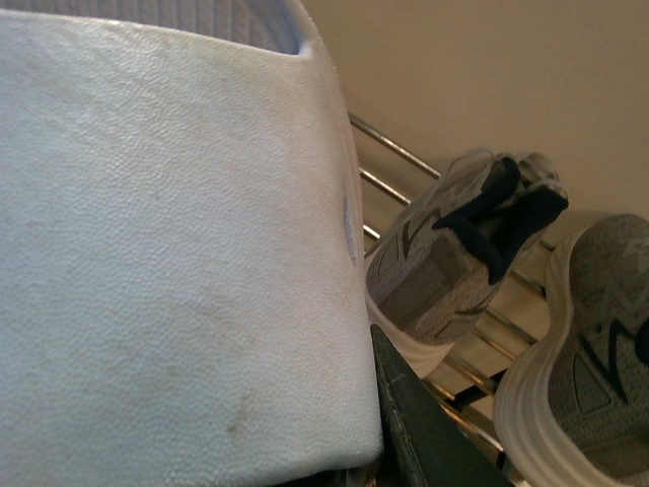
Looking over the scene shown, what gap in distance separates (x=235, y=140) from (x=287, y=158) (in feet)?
0.033

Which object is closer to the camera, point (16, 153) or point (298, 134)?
point (16, 153)

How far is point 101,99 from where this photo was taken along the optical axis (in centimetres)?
6.1

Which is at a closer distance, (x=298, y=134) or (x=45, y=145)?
(x=45, y=145)

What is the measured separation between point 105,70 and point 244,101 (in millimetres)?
22

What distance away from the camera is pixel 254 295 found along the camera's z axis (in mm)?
62

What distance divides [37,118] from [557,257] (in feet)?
1.154

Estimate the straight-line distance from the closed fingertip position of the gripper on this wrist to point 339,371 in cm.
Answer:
3.4

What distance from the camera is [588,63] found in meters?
0.311

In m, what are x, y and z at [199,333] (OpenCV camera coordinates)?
(-0.018, 0.012, 0.058)

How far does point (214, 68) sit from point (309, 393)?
5.6 cm

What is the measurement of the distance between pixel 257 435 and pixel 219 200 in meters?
0.035

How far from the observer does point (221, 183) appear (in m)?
0.064

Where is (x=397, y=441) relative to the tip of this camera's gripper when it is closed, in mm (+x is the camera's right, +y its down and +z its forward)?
(3, 7, -39)

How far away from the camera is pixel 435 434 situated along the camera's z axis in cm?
6.3

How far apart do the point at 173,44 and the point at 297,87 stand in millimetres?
24

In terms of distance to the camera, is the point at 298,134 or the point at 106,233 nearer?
the point at 106,233

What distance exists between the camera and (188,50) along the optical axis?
0.068 metres

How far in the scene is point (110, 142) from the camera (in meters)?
0.060

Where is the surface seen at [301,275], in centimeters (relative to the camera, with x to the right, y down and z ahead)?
(-0.4, 0.5, 6.7)

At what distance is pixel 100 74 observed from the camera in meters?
0.061

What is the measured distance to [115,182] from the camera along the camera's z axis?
58mm

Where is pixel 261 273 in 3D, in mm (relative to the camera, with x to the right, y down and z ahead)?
(-10, 4, 63)
